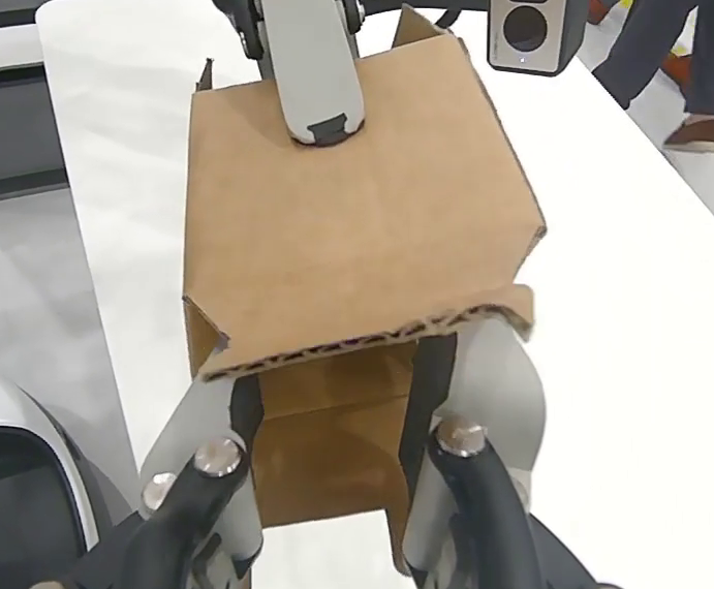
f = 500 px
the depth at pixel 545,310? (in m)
0.421 meters
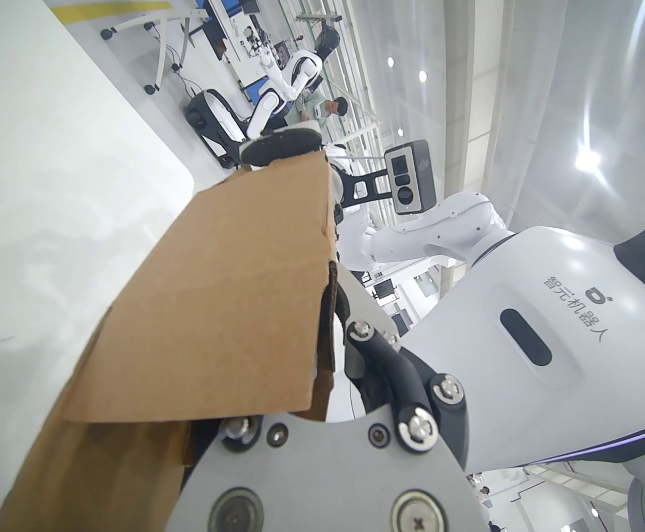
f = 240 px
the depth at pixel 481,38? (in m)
3.308 meters
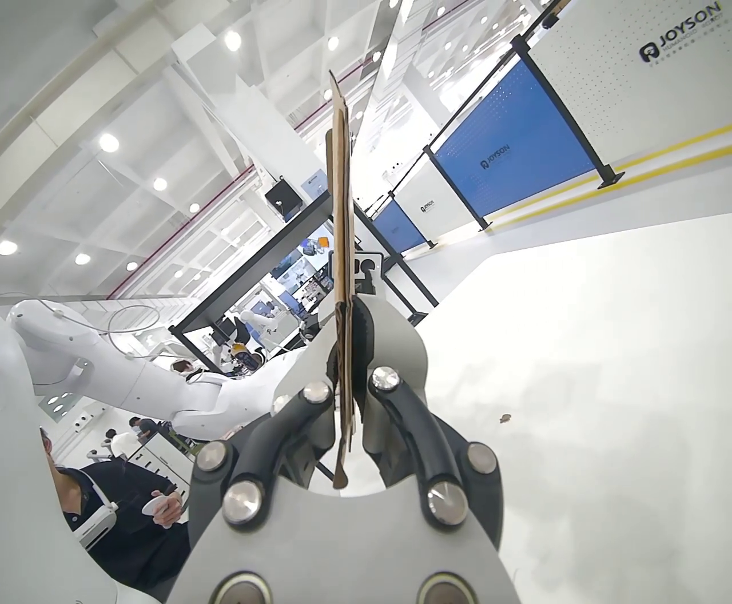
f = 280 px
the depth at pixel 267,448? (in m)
0.068 meters
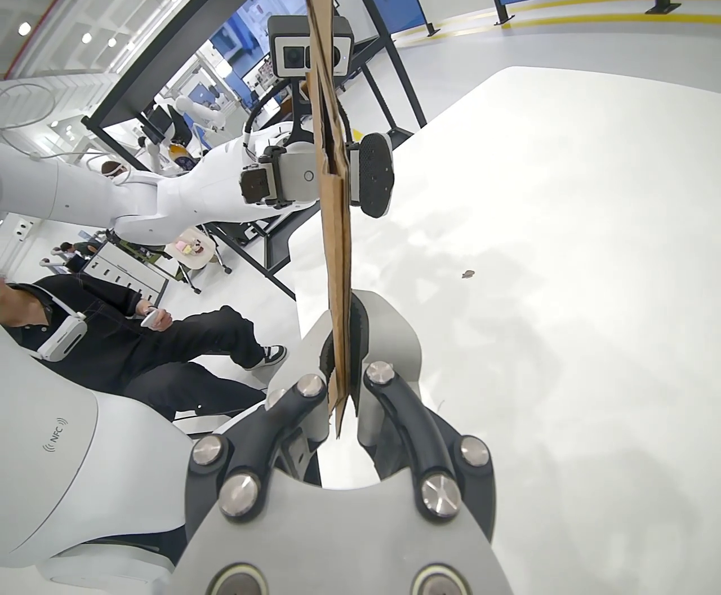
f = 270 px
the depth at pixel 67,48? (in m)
3.291 meters
